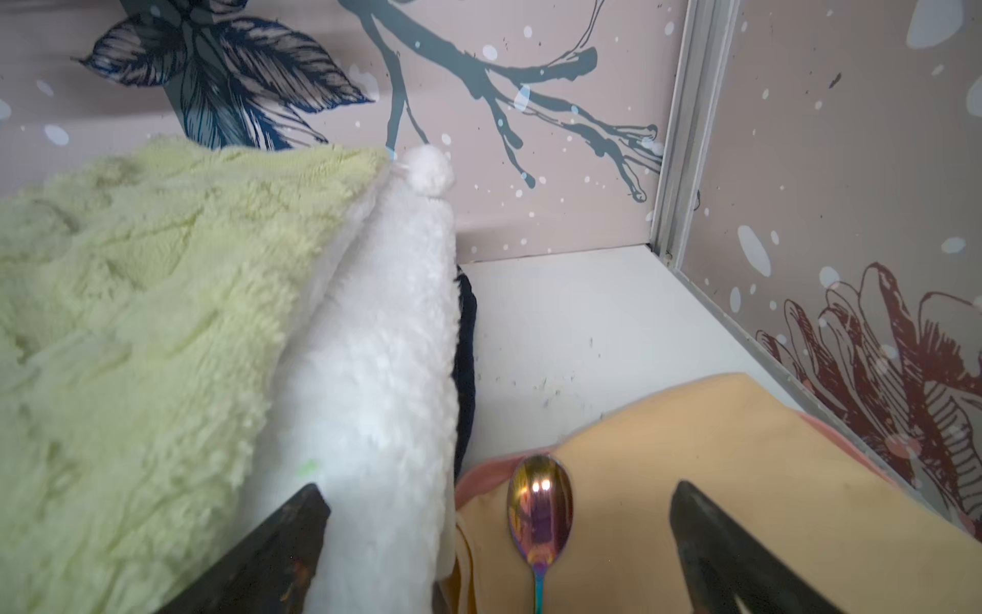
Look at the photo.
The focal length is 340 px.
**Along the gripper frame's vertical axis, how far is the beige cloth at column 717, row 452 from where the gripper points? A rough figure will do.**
down: 0.10 m

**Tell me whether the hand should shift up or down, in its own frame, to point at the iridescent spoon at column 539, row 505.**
down

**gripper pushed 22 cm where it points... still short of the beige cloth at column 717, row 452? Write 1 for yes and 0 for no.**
0

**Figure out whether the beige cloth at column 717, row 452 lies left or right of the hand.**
right

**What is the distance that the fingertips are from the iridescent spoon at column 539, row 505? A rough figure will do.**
~0.12 m

